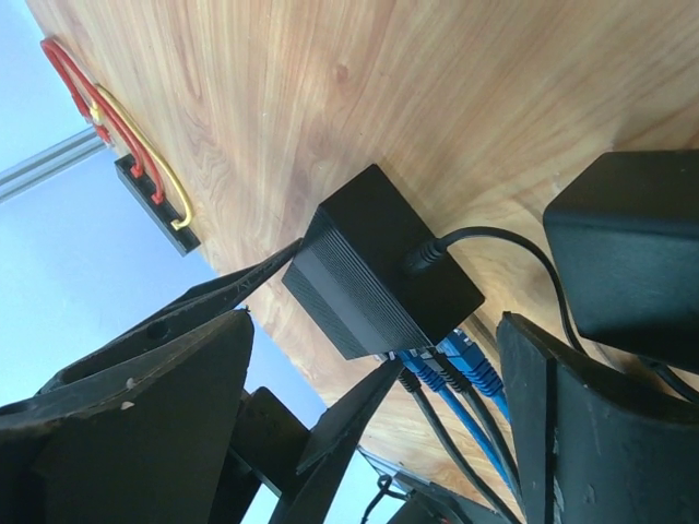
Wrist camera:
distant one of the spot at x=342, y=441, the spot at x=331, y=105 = the spot at x=342, y=441
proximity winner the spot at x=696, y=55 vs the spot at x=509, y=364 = the spot at x=696, y=55
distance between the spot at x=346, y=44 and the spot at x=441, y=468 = 0.383 m
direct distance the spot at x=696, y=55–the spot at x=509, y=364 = 0.078 m
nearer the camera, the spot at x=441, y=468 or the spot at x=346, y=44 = the spot at x=346, y=44
